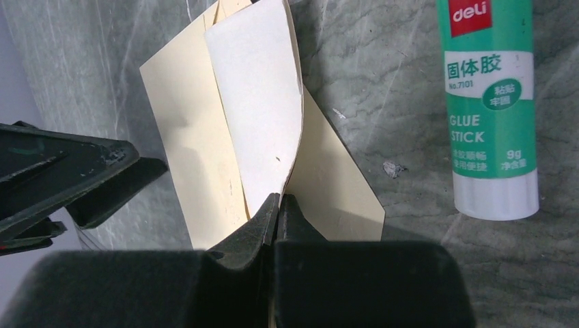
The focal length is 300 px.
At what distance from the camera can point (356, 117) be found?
11.6 centimetres

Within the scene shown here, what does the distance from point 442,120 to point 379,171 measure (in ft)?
0.10

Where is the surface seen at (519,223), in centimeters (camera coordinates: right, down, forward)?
(6.9, 1.9, 9.0)

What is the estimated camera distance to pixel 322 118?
12.4 centimetres

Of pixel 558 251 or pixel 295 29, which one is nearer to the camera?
pixel 558 251

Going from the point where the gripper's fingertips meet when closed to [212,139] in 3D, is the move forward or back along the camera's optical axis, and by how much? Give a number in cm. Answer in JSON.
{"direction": "forward", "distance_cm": 3.3}

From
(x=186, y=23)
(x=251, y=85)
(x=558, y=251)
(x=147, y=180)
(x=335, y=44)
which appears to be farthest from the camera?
(x=147, y=180)

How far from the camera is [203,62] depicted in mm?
166

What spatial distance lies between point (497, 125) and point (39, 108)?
25.74 inches

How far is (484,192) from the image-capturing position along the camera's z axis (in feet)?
0.25

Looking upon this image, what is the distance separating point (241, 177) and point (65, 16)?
271 millimetres

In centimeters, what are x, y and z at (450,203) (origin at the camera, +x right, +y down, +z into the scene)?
(5.4, 1.4, 10.2)

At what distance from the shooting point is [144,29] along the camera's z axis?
198 millimetres

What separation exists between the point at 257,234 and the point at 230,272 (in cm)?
4.7

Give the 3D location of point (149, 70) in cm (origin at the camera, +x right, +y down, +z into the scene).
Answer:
(-10.4, -6.6, 21.0)

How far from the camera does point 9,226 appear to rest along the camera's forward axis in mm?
149

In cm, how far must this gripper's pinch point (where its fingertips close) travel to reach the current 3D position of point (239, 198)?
4.1

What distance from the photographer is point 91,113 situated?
32.3 centimetres

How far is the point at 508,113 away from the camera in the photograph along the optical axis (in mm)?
69

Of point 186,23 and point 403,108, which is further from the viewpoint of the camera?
point 186,23

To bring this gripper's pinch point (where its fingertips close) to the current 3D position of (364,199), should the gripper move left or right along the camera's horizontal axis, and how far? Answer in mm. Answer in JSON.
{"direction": "right", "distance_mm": 34}

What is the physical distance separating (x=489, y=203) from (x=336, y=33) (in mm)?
76

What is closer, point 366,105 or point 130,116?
point 366,105

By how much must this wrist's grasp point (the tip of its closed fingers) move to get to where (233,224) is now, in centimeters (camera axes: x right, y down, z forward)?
(-3.4, 2.2, 4.5)

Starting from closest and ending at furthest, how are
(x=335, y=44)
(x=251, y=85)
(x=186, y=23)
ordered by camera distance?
1. (x=335, y=44)
2. (x=251, y=85)
3. (x=186, y=23)

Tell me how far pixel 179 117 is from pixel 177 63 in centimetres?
3.6

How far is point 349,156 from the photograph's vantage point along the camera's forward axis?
0.399 ft
